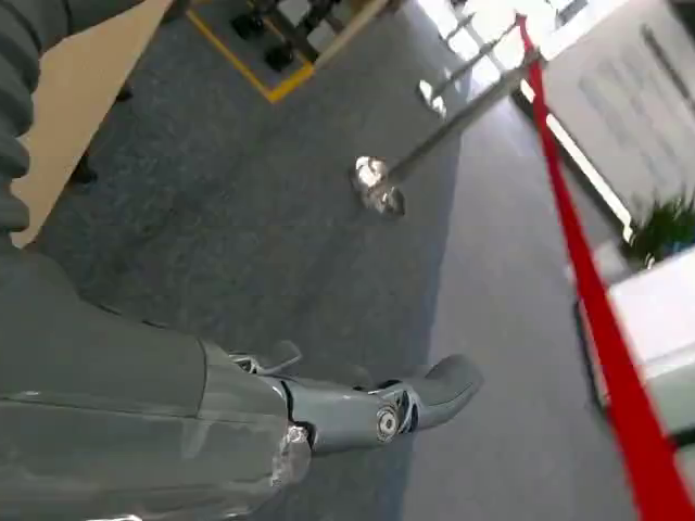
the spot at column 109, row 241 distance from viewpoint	3.6 feet
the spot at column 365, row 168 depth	7.1 feet
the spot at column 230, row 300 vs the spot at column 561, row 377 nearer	the spot at column 230, row 300
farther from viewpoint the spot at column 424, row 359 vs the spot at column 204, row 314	the spot at column 424, row 359
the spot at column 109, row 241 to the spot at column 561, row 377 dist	8.1 feet
